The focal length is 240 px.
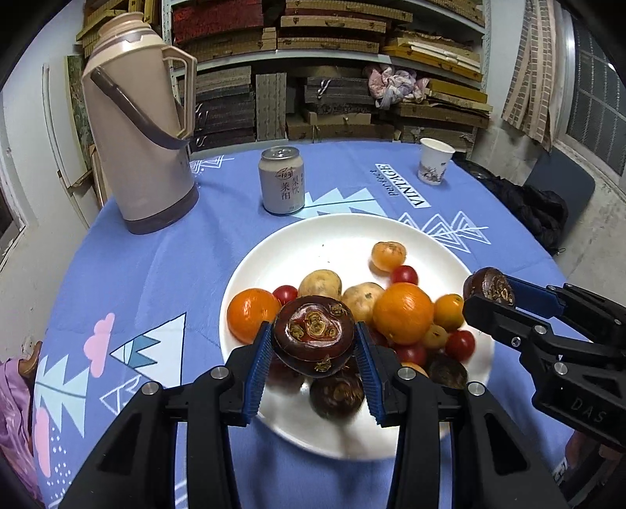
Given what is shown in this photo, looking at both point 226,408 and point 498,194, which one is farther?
point 498,194

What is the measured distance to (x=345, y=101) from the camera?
107.2 centimetres

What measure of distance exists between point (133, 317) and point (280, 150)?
0.294m

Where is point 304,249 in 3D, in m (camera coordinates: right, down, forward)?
(-0.010, -0.020, 0.276)

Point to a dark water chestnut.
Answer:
[314,337]

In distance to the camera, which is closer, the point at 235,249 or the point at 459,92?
the point at 235,249

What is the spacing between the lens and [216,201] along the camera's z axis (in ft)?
1.253

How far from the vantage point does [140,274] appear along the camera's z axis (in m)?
0.268

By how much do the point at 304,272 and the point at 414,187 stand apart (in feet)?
0.990

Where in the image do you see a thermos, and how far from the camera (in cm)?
[141, 129], 21.8 cm

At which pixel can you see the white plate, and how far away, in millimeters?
[313,247], 280 millimeters

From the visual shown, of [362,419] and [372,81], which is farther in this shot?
[372,81]

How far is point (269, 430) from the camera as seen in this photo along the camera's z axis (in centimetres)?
15.8

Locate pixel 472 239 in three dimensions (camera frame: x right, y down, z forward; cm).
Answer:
(25.1, -4.4, 31.9)

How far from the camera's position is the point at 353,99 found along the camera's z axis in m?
1.066

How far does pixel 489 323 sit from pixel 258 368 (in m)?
0.116

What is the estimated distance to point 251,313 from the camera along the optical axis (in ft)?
0.581

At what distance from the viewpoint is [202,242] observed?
1.015 ft

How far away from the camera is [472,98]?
0.982 metres

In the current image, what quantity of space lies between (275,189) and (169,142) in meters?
0.175
